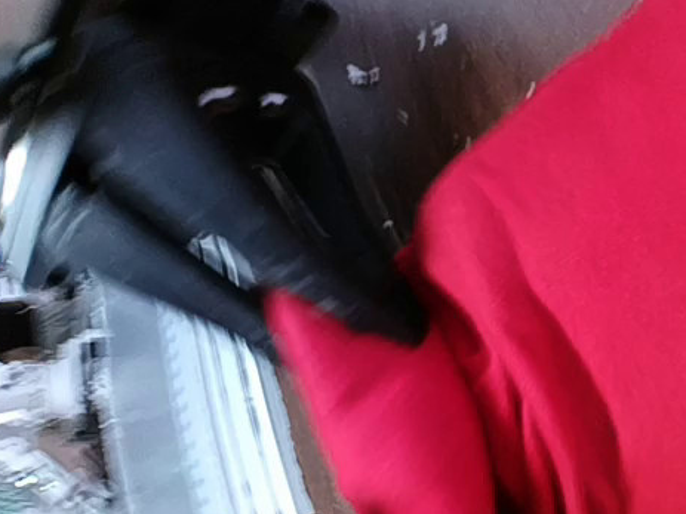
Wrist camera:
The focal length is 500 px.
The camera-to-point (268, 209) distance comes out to 3.6 inches.
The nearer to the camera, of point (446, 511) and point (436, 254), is point (446, 511).
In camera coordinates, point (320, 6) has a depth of 4.7 inches.
